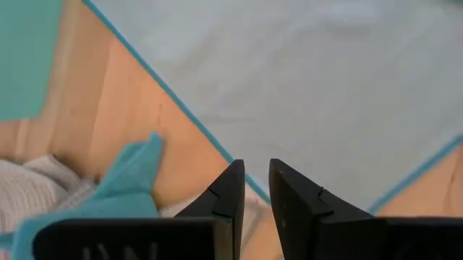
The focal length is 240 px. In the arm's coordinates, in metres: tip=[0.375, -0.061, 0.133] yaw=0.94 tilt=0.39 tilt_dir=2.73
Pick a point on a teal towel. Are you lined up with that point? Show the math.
Teal towel: at (121, 199)
Going straight down, the gripper lands at: (255, 154)
Gap right in the picture: about -0.142 m
Gap up in the picture: about -0.047 m
Picture right, in the arm's axes = (cos(yaw), sin(yaw)) = (cos(0.94), sin(0.94)) = (0.590, 0.808)
Picture up, in the arm's axes = (-sin(yaw), cos(yaw)) = (-0.808, 0.590)
Move = gap right * picture right + gap up * picture up = -0.142 * (0.590, 0.808) + (-0.047) * (-0.808, 0.590) = (-0.046, -0.142) m
New position = tip + move = (0.375, -0.061) + (-0.046, -0.142) = (0.329, -0.203) m
Distance to move = sqrt((-0.046)^2 + (-0.142)^2) = 0.149 m
Lined up (within 0.02 m)? 0.149 >= 0.02, so no
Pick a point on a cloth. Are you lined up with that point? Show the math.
Cloth: at (317, 80)
Going straight down, the gripper lands at: (255, 154)
Gap right in the picture: about 0.063 m
Gap up in the picture: about 0.075 m
Picture right, in the arm's axes = (cos(yaw), sin(yaw)) = (cos(0.94), sin(0.94)) = (0.590, 0.808)
Picture up, in the arm's axes = (-sin(yaw), cos(yaw)) = (-0.808, 0.590)
Move = gap right * picture right + gap up * picture up = 0.063 * (0.590, 0.808) + 0.075 * (-0.808, 0.590) = (-0.023, 0.095) m
New position = tip + move = (0.375, -0.061) + (-0.023, 0.095) = (0.352, 0.034) m
Distance to move = sqrt((-0.023)^2 + 0.095^2) = 0.098 m
Lined up (within 0.02 m)? 0.098 >= 0.02, so no
